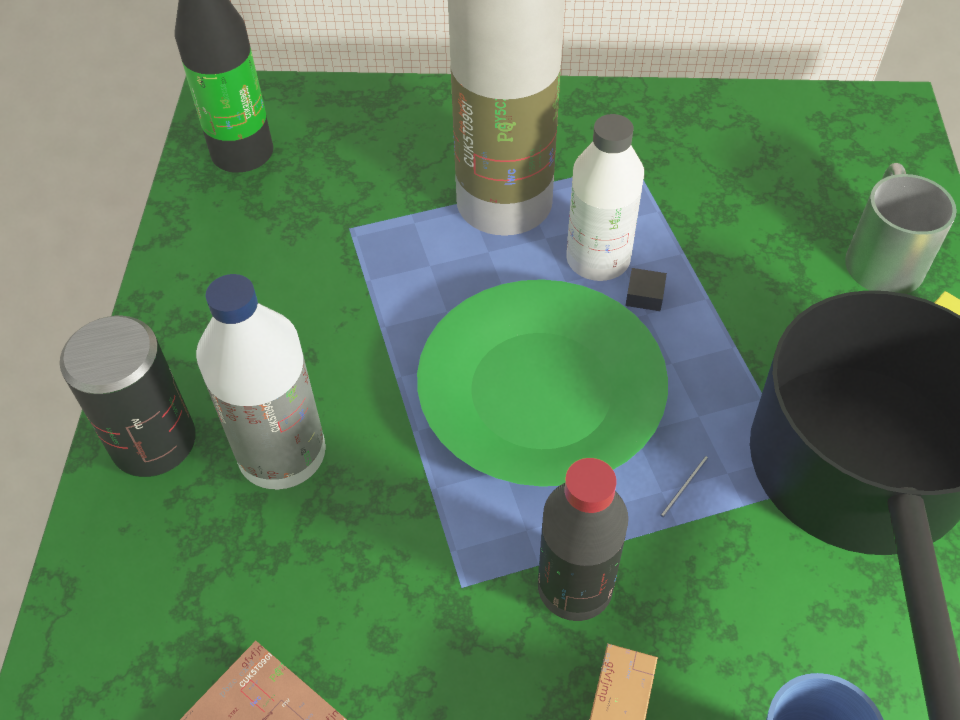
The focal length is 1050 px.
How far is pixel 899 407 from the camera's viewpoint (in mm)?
822

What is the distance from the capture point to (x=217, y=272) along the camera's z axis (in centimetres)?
91.8

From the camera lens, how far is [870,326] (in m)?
0.802

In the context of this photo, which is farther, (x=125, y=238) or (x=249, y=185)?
(x=125, y=238)

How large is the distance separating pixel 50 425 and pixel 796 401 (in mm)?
1331

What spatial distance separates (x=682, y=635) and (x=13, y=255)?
1.647 meters

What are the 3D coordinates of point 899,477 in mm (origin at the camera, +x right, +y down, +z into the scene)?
(314, 88, 786)

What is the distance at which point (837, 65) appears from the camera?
1.239 m

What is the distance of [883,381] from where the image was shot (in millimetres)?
837

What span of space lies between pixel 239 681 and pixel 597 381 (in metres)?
0.351

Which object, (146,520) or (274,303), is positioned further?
(274,303)

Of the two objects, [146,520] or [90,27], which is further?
[90,27]

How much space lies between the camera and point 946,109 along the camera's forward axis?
7.098 feet

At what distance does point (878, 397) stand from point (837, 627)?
0.651 ft

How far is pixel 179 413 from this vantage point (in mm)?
775

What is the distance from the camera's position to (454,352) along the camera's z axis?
0.848m

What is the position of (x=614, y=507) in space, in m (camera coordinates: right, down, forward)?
(0.081, 0.089, 0.637)
